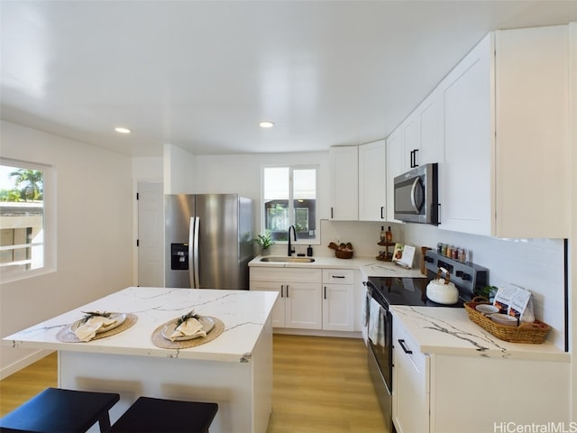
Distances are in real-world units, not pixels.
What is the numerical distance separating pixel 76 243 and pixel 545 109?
4277 millimetres

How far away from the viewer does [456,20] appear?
1079mm

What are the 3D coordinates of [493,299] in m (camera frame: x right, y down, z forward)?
(1.23, 0.50, 1.48)

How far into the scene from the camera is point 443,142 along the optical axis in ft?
5.17

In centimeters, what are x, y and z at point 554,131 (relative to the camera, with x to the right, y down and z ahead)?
(119, -38, 110)

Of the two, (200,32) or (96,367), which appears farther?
(96,367)

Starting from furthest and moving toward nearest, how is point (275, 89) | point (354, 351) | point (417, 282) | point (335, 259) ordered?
1. point (335, 259)
2. point (354, 351)
3. point (417, 282)
4. point (275, 89)

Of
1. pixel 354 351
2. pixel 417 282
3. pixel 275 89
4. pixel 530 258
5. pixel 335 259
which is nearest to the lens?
pixel 530 258

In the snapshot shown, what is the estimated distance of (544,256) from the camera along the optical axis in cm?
122

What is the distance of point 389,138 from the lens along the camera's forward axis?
2752mm

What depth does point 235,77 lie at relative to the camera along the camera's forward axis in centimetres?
154

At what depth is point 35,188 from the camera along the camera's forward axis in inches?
105

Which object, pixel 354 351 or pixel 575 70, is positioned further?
pixel 354 351

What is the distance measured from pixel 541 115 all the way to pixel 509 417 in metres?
1.40

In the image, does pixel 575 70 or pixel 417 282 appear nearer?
pixel 575 70

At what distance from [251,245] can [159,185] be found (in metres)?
1.81

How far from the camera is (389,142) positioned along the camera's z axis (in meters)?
2.72

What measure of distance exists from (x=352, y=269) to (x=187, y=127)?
7.76 feet

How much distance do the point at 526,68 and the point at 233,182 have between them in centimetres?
325

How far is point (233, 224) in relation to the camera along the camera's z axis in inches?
114

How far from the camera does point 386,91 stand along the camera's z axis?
1752 millimetres

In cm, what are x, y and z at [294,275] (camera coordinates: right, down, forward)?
(7, 72, 299)

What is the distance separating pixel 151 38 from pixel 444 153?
1.76 meters
